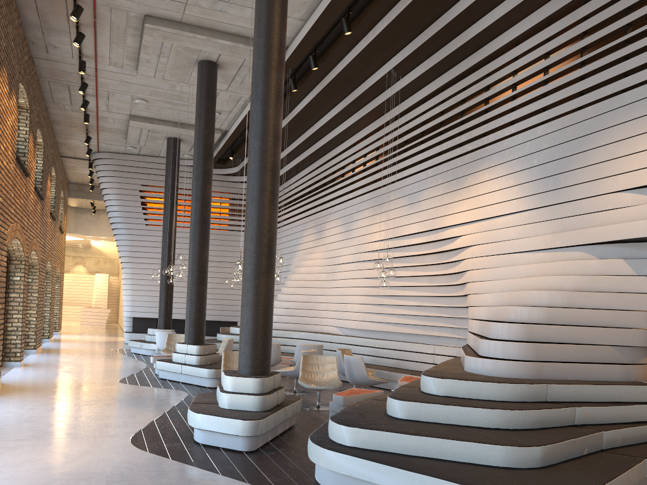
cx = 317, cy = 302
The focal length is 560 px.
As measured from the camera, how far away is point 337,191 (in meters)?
13.1

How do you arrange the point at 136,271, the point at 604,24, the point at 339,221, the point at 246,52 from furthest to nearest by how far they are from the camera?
the point at 136,271
the point at 339,221
the point at 246,52
the point at 604,24

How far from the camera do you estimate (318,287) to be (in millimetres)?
13565

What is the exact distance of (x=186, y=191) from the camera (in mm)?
18395

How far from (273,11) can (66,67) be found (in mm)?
7043

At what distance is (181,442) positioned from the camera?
19.5 feet

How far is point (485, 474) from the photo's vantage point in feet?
13.0

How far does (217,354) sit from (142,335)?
8.78 meters

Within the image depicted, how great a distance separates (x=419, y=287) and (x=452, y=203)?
202cm

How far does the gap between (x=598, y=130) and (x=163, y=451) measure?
5782mm

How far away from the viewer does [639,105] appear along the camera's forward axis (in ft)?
18.7

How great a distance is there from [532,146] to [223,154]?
1180 centimetres

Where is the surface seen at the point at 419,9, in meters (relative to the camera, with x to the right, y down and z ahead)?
(1.45, -4.14, 7.86)

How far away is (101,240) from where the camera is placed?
31332 millimetres

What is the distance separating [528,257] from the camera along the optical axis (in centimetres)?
706

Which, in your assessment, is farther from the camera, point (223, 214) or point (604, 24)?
point (223, 214)

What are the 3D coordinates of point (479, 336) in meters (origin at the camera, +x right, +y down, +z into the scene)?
(1.89, 0.40, 6.48)

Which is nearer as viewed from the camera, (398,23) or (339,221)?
(398,23)

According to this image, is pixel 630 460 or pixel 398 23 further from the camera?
pixel 398 23

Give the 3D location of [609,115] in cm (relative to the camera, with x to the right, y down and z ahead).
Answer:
(317, -203, 604)

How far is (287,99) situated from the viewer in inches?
474

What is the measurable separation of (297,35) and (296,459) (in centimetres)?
728

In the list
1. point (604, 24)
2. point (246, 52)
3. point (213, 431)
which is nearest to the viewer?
point (213, 431)
